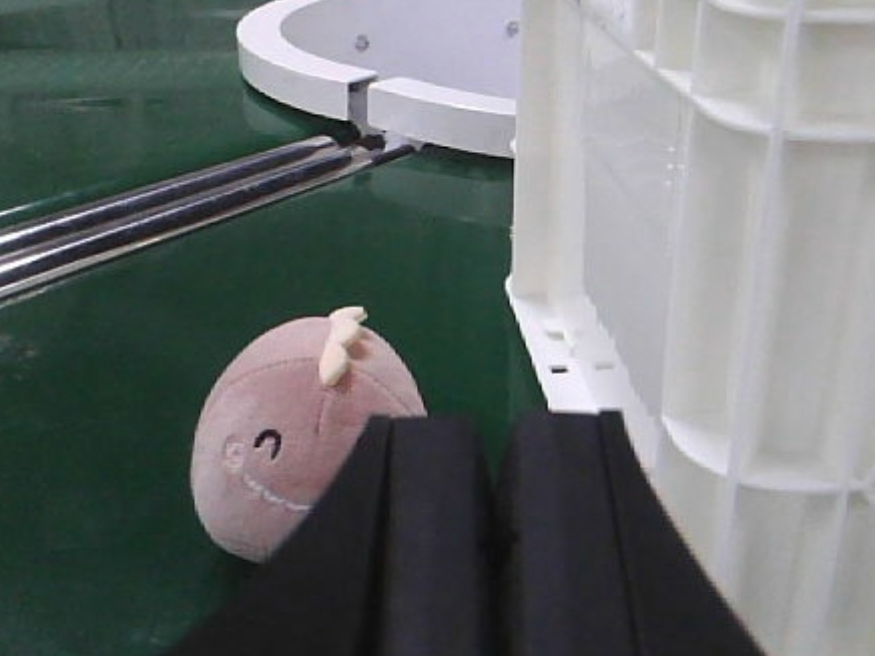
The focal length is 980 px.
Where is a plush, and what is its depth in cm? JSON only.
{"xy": [285, 436], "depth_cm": 30.5}
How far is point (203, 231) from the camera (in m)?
0.591
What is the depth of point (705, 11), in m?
0.229
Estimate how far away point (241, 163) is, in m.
0.694
